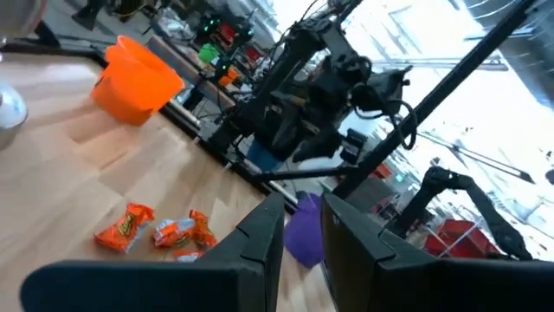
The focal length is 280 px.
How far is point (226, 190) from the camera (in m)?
0.630
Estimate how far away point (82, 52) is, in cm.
62.3
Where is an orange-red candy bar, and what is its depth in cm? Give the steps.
Position in the image: (118, 237)
Edge pixels: (107, 246), (146, 207)
Size in pixels = sqrt((146 - 107)^2 + (246 - 207)^2) = 55 px
Physical size: about 6.3 cm
Depth = focal length * physical size / size in pixels = 280 * 6.3 / 55 = 32.1 cm
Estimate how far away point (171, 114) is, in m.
0.735
